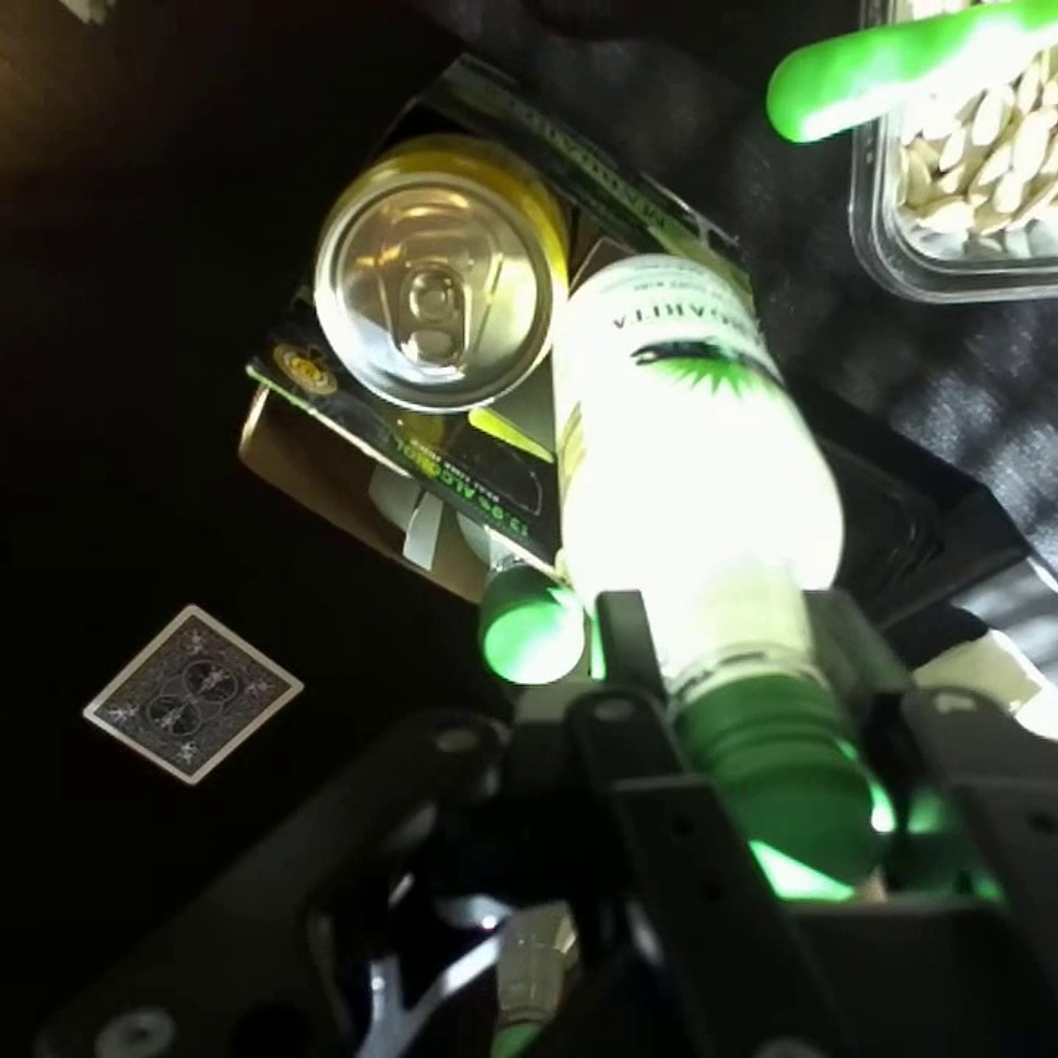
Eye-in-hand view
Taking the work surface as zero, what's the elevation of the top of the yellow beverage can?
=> 16.3 cm.
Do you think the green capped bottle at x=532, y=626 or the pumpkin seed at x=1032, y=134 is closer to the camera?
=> The green capped bottle.
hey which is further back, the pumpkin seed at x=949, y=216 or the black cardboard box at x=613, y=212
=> The pumpkin seed.
